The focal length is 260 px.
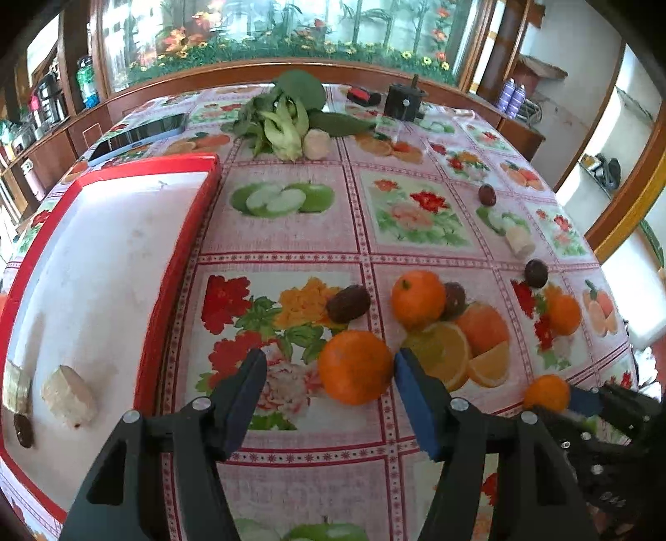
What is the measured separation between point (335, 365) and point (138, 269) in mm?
153

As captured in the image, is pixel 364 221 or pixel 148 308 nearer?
pixel 148 308

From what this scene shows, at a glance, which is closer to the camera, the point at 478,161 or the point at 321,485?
the point at 321,485

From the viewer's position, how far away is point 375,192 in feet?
0.719

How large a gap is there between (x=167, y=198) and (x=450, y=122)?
48.4 centimetres

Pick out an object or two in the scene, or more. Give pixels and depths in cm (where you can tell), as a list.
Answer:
- small dark fruit [24, 429]
- orange [356, 367]: 10.9 cm
- red-rimmed white tray [183, 233]: 13.4 cm
- phone [137, 135]: 24.8 cm
- black pot [405, 102]: 32.3 cm

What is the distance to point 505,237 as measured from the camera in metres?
0.220

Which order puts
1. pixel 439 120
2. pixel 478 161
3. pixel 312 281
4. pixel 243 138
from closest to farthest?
pixel 312 281
pixel 243 138
pixel 478 161
pixel 439 120

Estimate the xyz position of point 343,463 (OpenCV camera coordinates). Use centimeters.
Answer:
(0.7, 9.0, 10.7)

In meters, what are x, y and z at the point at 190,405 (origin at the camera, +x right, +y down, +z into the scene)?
(-0.047, 0.041, 0.071)

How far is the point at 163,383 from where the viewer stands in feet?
0.378

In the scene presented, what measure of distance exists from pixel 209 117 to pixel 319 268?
328 millimetres

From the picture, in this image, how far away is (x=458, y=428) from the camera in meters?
0.064

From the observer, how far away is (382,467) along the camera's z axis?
0.352 ft

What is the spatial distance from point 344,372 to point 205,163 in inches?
7.87

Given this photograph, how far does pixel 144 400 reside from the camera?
3.51 inches

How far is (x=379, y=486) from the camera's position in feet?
0.331

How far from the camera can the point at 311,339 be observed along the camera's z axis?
0.142 meters
